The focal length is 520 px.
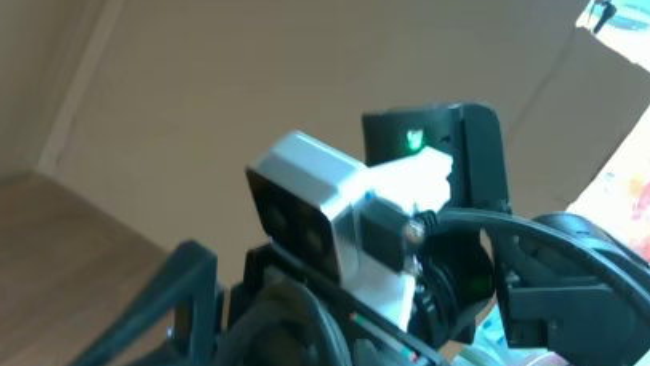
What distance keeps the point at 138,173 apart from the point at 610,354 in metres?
0.80

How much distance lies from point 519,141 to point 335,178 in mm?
662

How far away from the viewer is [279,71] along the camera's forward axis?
807 mm

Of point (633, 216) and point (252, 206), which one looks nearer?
point (252, 206)

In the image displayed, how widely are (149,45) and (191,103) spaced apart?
0.11m

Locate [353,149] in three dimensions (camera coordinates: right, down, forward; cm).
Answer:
(4.5, -5.3, 81.5)

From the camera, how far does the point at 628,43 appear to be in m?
2.02

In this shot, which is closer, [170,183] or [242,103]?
[242,103]

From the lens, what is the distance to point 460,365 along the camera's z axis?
2.52 metres

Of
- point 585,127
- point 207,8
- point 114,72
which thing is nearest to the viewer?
point 585,127

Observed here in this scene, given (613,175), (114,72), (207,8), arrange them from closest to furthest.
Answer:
(207,8), (114,72), (613,175)

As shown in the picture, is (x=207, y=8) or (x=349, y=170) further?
(x=207, y=8)

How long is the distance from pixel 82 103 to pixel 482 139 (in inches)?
31.59

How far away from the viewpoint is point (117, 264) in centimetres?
82.4

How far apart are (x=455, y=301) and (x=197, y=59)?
677mm

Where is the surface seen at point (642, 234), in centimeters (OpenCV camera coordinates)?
(138.3, 22.3, 218.5)

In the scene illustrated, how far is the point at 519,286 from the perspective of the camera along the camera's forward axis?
24.2 cm

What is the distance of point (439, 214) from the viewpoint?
191 mm

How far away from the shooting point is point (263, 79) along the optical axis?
0.81 m

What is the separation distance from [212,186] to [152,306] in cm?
68.0

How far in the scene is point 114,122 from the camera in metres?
0.88

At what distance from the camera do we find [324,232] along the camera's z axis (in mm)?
173

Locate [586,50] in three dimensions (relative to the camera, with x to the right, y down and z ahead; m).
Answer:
(0.372, -0.189, 0.717)
